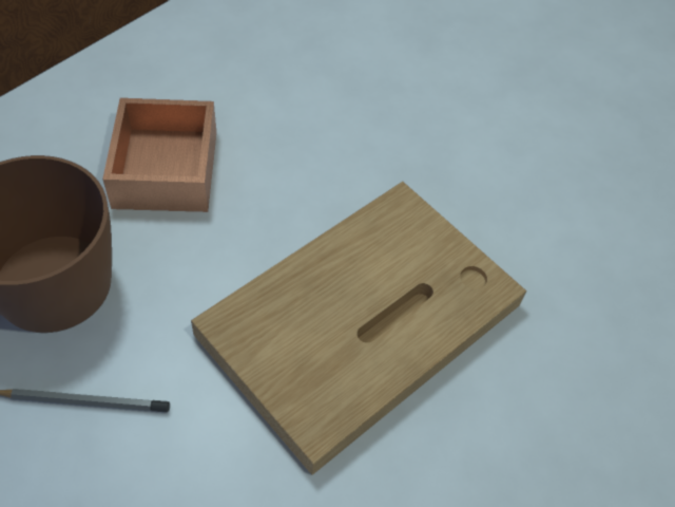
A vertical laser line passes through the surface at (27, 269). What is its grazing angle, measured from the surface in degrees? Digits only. 90
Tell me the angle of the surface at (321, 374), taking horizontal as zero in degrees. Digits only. 0
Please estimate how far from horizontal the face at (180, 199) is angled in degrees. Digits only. 90
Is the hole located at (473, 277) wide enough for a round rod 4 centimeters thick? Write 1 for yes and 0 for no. 0
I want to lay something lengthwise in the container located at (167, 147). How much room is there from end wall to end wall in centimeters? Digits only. 8
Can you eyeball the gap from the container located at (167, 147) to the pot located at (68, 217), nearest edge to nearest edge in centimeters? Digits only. 3
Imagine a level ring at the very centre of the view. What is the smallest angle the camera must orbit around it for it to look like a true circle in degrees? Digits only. 35
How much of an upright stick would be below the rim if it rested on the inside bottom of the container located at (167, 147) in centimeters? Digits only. 3
